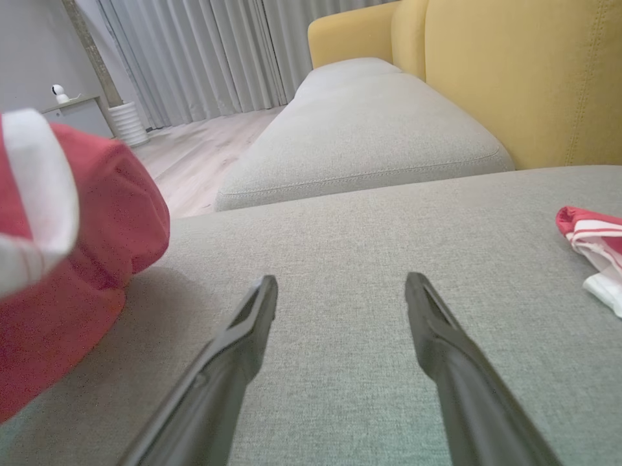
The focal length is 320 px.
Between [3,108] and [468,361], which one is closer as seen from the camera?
[468,361]

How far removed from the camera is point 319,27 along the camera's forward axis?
2.560 m

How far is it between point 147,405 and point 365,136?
1.828ft

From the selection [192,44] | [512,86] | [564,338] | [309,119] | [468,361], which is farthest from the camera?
[192,44]

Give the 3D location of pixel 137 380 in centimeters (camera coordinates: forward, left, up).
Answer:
(19.5, 10.6, -9.0)

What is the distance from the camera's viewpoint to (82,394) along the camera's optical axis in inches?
7.71

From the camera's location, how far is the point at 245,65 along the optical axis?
3461 millimetres

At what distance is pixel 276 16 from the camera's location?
126.66 inches

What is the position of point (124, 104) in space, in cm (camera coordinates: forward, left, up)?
(317.9, 173.2, 119.1)

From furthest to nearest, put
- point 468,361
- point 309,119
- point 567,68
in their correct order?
1. point 309,119
2. point 567,68
3. point 468,361

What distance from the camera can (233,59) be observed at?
3455 millimetres

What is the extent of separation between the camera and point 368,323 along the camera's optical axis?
19.3 cm

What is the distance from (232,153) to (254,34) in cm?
177.5

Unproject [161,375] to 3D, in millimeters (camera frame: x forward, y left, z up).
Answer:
(194, 91, -87)

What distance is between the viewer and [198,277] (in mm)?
275

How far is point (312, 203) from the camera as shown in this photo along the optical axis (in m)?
0.392

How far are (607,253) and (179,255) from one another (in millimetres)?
338

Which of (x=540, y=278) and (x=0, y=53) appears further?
(x=0, y=53)

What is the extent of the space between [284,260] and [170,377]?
0.119m

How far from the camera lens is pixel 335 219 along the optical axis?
1.065 ft

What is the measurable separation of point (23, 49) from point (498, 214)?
11.226 ft

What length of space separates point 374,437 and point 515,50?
2.226 feet

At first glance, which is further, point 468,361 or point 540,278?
point 540,278
